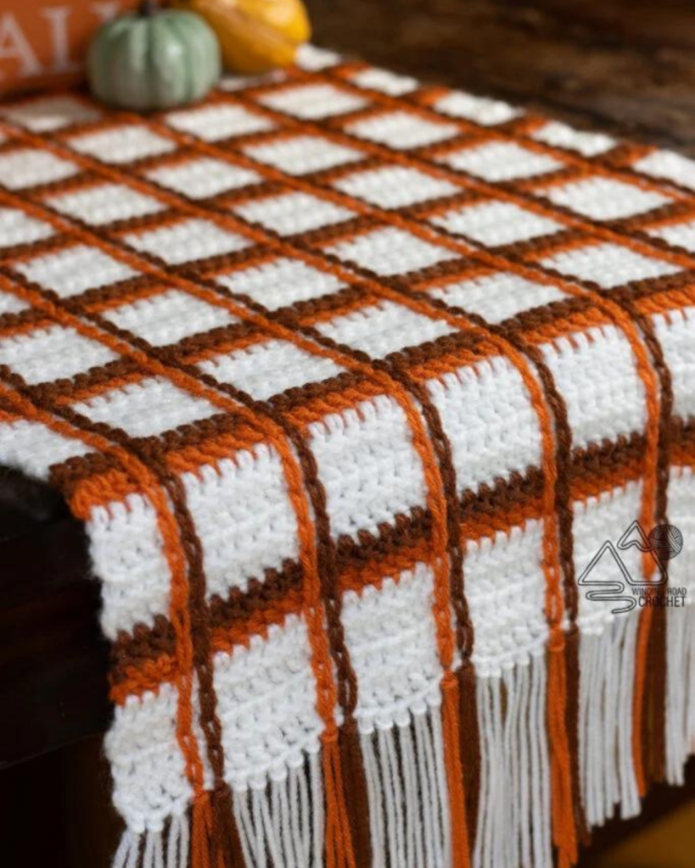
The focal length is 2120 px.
**Question:** How far from the camera would you say the brown fringe seen at (575, 727) is in centimetres?
**Answer:** 95.7 cm

**Question:** What is the Euclidean distance between the brown fringe seen at (575, 727) and the spot at (337, 627) in centimetres?
**Answer:** 14.7 cm

**Question:** Along the viewing direction, how far away is the white fringe seen at (608, 720) in centimetres?
**Answer:** 97.3 cm

**Question:** Estimate the distance between the camera and the spot at (128, 267). (Unit: centimetres)
**Answer:** 100.3 cm

**Question:** Estimate the camera's range to the spot at (264, 542). (Unit: centimetres)
**Answer:** 84.7 cm

**Question:** Need depth of the spot at (337, 627) from the camera. (Unit: centimetres)
**Answer:** 87.2 cm

**Question:** distance camera the spot at (616, 418)
(Unit: centimetres)
**Answer:** 92.4 cm

**Question:** Report the point-to-point distance between the white fringe seen at (608, 720) and the spot at (128, 267). (Unit: centimetres)
**Answer:** 30.9 cm

